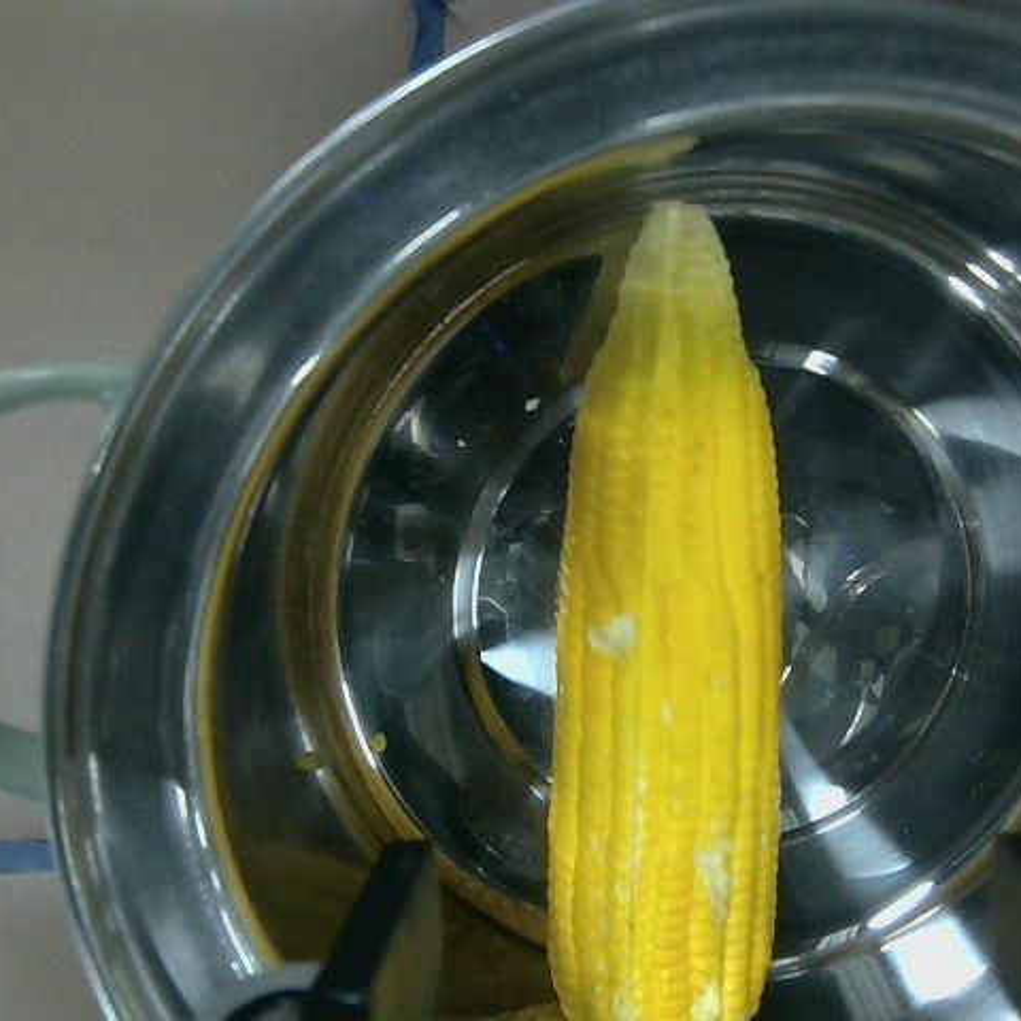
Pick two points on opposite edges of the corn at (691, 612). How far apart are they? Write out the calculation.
Actual size ~ 4.6 cm
Opposite edges: (560, 610), (779, 614)
Size in the image = sqrt((779 - 560)**2 + (614 - 610)**2) = 219 px
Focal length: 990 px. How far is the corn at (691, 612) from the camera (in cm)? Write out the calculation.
Depth = focal length * actual size / size in the image = 990 * 4.6 / 219 = 20.8 cm
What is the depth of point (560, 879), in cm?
21.1
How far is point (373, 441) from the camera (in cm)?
22.0
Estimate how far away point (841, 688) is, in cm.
26.1
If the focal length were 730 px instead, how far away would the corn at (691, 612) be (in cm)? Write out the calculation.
Depth = focal length * actual size / size in the image = 730 * 4.6 / 219 = 15.3 cm
